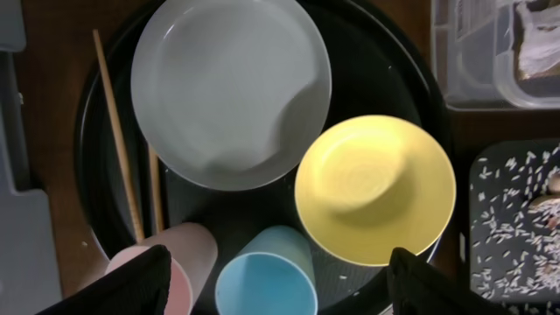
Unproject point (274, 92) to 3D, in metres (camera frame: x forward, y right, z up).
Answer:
(0.266, -0.003, 0.060)

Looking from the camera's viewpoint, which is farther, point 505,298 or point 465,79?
point 505,298

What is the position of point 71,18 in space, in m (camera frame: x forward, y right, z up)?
(0.294, -0.216, 0.145)

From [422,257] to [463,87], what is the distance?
151 mm

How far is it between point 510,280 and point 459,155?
12.7 centimetres

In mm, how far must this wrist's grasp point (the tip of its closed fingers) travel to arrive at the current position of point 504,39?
164

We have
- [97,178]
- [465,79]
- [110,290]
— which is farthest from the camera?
[97,178]

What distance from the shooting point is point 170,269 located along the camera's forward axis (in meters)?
0.10

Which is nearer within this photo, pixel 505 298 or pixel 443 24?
pixel 443 24

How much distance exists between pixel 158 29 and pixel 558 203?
0.38 metres

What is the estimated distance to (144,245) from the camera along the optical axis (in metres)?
0.22

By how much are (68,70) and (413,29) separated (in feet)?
1.14

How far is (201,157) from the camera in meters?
0.28

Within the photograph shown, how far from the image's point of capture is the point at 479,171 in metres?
0.25

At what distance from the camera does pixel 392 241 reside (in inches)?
9.64

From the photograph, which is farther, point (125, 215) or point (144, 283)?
point (125, 215)

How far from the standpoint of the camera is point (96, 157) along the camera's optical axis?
30.3 centimetres

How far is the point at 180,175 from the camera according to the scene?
0.27 metres

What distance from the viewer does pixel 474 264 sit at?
261mm

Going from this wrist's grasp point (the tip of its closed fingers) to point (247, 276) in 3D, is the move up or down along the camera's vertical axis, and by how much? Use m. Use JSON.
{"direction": "down", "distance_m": 0.065}

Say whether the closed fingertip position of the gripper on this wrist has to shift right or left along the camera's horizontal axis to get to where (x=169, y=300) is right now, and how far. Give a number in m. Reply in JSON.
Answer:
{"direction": "left", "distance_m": 0.087}

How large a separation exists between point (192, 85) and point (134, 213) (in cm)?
14.9

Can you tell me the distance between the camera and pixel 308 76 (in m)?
0.26

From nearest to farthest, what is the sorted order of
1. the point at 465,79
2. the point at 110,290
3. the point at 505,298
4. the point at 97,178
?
the point at 110,290
the point at 465,79
the point at 505,298
the point at 97,178

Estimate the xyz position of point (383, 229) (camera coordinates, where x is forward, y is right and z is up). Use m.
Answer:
(0.259, 0.097, -0.067)

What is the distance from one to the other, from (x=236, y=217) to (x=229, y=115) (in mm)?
103

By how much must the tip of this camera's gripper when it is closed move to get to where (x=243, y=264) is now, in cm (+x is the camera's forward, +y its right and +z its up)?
(13.5, -2.7, -5.2)
